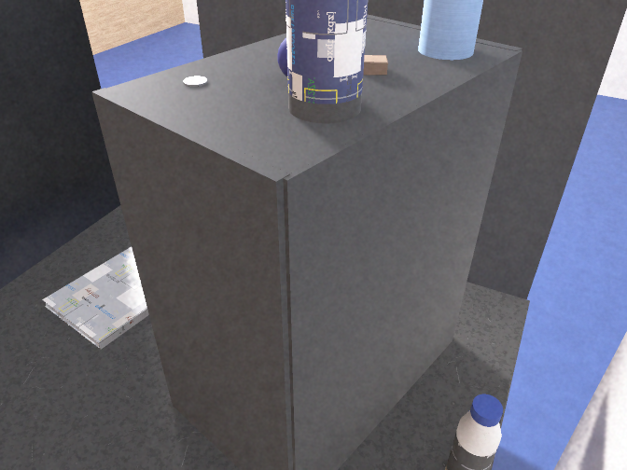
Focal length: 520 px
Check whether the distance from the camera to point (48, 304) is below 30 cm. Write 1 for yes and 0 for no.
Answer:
0
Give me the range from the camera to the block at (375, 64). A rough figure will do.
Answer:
approx. 46 cm
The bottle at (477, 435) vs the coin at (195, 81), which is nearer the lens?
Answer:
the coin
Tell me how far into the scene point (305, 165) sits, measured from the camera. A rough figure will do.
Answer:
approx. 34 cm
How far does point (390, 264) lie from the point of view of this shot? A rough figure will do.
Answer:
approx. 49 cm
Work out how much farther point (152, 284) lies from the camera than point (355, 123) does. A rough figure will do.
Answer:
approx. 15 cm
